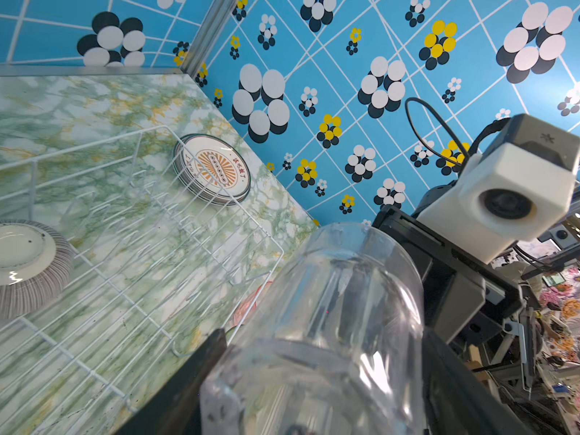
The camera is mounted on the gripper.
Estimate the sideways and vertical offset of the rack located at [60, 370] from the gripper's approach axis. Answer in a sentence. To center the rack located at [60, 370] on the tool axis, the gripper moves 319mm to the left and 222mm down.
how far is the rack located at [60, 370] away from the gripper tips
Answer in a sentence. Right now, the rack located at [60, 370] is 409mm from the gripper tips.
